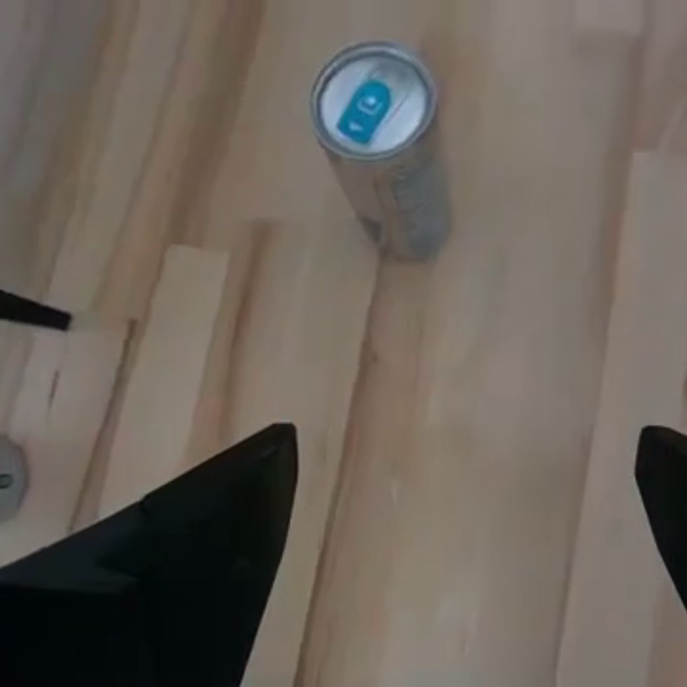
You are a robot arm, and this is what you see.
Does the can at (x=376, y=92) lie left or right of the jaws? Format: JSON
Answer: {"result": "left"}
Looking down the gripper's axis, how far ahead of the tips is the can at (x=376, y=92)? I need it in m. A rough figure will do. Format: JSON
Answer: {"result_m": 0.17}
